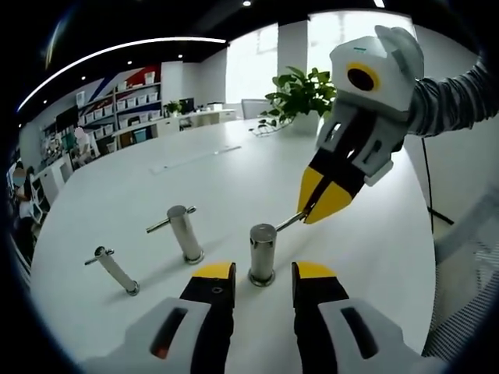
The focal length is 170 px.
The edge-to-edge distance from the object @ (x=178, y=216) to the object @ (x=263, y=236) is 5 centimetres.
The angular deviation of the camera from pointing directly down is 61°.
